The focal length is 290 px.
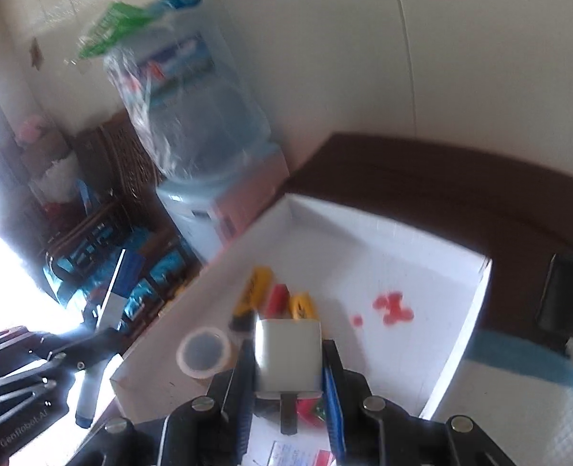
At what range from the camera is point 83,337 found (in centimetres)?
14.6

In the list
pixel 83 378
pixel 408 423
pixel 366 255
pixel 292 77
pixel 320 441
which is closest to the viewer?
pixel 408 423

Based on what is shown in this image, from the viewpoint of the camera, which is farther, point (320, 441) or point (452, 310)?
point (452, 310)

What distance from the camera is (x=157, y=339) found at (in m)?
0.269

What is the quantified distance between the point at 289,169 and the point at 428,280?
22.54 inches

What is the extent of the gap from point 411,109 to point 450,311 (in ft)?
1.352

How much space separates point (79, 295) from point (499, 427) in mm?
1393

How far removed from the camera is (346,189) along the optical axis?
1.366 ft

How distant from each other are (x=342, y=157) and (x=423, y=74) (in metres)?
0.222

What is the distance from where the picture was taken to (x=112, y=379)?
9.04 inches

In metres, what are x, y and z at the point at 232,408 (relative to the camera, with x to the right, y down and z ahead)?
(-0.016, 0.050, 0.073)

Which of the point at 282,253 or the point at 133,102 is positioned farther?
the point at 133,102

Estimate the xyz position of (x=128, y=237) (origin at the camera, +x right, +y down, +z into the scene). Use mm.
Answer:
(-743, 4, 1246)

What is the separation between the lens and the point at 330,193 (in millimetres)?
418

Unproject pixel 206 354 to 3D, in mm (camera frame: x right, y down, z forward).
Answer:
(-68, 101, 227)

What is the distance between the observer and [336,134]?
567mm

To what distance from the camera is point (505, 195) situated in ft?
1.068

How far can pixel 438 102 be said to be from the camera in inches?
17.59

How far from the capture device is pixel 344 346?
23.8 centimetres

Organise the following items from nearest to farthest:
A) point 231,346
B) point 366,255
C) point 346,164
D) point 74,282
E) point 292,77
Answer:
1. point 231,346
2. point 366,255
3. point 346,164
4. point 292,77
5. point 74,282

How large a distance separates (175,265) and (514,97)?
3.317 ft

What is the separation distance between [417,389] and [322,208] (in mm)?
220

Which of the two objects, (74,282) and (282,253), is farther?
(74,282)
